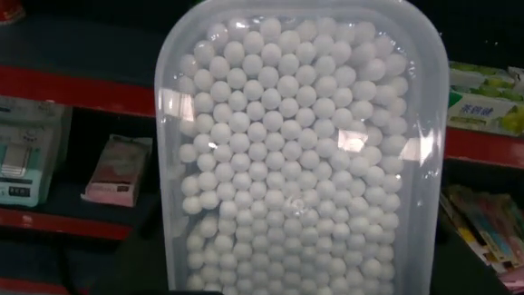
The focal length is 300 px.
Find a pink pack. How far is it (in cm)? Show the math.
Location: (112, 187)
Edge pixels: (97, 163), (141, 176)
Size in pixels = √((141 - 97)² + (176 - 163)²) = 46 px
True size ≈ 12.0 cm
Depth = focal length · true size / size in pixels = 300 · 12.0 / 46 = 78.3 cm
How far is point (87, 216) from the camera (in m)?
0.691
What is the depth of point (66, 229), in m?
0.691
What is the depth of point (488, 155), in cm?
40.5
